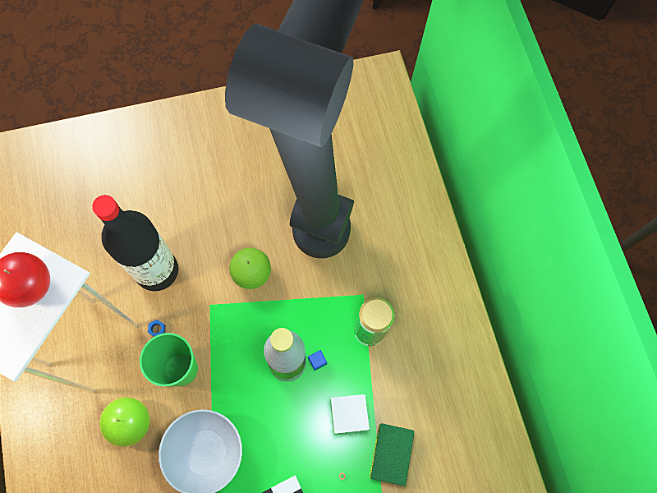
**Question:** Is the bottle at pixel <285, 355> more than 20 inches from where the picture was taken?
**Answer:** Yes.

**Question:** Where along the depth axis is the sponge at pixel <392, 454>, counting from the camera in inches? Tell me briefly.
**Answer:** 40.2 inches, roughly.

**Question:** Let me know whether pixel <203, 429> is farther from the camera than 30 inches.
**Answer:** Yes.

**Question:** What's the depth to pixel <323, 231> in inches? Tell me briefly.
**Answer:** It's roughly 41.2 inches from the lens.

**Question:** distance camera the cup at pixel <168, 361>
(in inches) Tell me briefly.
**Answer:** That's 42.5 inches.

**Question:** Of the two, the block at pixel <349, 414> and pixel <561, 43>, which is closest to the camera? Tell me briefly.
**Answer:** The block at pixel <349, 414> is in front.

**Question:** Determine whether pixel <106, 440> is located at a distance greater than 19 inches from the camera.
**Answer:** Yes.

